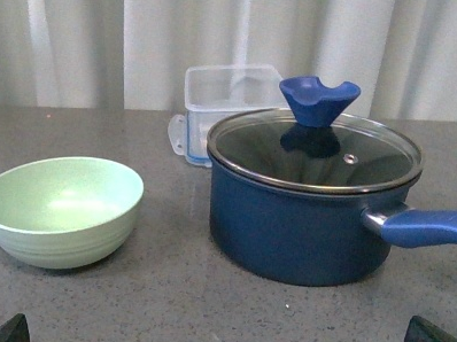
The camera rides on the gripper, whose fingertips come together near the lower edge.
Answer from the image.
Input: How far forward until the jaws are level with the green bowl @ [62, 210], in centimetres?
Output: 29.9 centimetres
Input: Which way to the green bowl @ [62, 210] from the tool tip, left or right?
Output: Left
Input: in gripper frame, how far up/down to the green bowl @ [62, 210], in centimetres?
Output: Down by 13.2 centimetres
